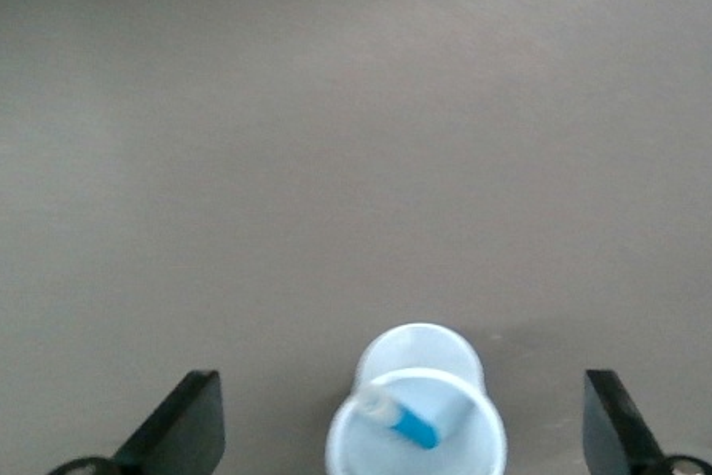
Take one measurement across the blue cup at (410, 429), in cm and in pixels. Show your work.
True span ≈ 8.8 cm
Endpoints: (345, 400), (503, 472)
Span in pixels = sqrt((503 - 345)^2 + (472 - 400)^2) = 174 px
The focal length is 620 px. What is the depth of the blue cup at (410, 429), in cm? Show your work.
Distance from the camera = focal length * true span / span in pixels = 620 * 8.8 / 174 = 31.4 cm
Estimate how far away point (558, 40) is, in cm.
41.2
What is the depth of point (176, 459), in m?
0.13
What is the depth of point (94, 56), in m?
0.40
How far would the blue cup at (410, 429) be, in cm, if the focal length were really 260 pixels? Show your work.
Distance from the camera = focal length * true span / span in pixels = 260 * 8.8 / 174 = 13.1 cm
